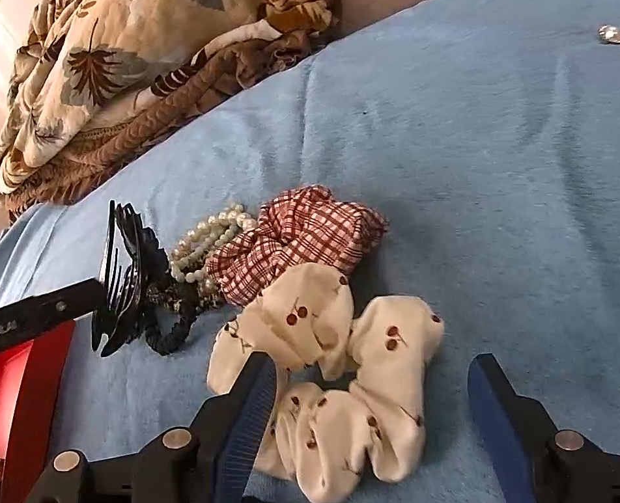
Prompt: Compute the depth of the surface at [510, 451] in camera coordinates.
Response: 7.1 cm

Prompt: Which has the larger distance to the camera, the surface at [245, 370] or the surface at [218, 464]?
Response: The surface at [245, 370]

Prompt: what is distance between the surface at [218, 464] and the surface at [245, 370]
Response: 3.7 cm

Prompt: Quick sanity check: the surface at [370, 131] more than 11 cm out from the camera? Return a boolean.
Response: True

